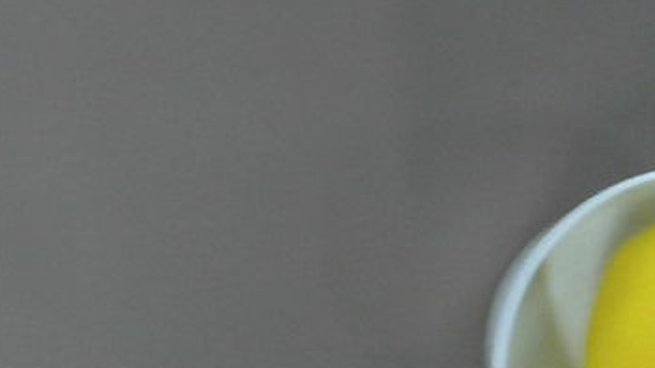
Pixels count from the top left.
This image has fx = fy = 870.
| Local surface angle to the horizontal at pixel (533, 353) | 15° |
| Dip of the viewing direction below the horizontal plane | 84° |
